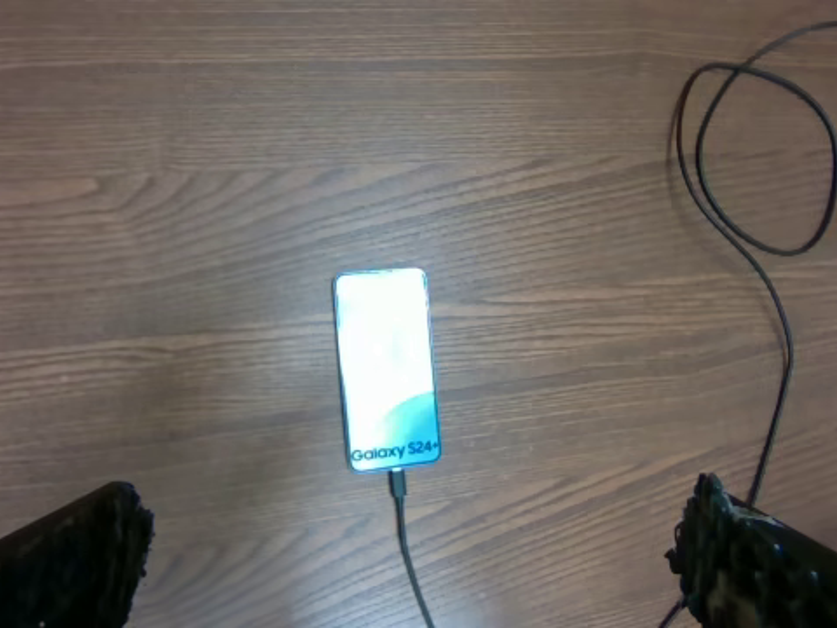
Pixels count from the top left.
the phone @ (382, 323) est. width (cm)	7.4
